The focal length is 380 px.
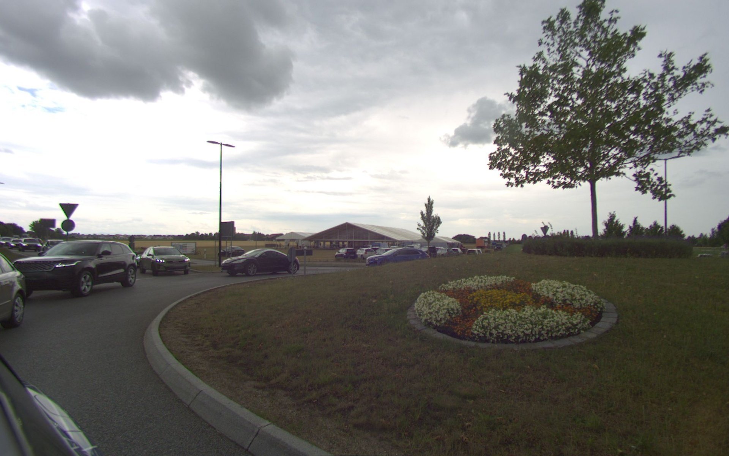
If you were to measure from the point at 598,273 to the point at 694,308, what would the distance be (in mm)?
2351

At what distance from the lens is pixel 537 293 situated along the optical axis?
5.62 m

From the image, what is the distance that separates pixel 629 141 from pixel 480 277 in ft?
21.1

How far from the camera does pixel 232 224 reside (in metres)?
24.9

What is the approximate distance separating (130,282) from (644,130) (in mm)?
16837

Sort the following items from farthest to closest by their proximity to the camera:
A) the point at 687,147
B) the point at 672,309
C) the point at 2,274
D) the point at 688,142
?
the point at 688,142, the point at 687,147, the point at 2,274, the point at 672,309

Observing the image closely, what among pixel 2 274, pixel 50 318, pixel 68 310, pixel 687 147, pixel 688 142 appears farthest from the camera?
pixel 688 142

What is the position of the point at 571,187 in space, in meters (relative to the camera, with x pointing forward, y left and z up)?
(11.41, -6.41, 1.14)

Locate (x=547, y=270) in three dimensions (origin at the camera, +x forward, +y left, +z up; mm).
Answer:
(7787, -3871, -875)

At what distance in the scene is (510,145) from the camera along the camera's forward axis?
463 inches

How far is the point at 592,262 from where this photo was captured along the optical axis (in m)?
8.65

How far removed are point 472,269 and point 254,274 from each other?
1310 cm

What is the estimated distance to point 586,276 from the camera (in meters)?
6.96

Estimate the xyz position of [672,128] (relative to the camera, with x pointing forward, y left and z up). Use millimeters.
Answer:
(10000, -8287, 2526)

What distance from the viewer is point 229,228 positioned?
83.0 feet

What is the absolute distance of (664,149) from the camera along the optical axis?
987cm

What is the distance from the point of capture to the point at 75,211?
1865cm

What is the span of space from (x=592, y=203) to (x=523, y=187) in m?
1.99

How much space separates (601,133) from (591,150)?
69.3 inches

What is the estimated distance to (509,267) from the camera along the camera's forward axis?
8364 mm

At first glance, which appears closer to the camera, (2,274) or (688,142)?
(2,274)

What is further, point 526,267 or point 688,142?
point 688,142
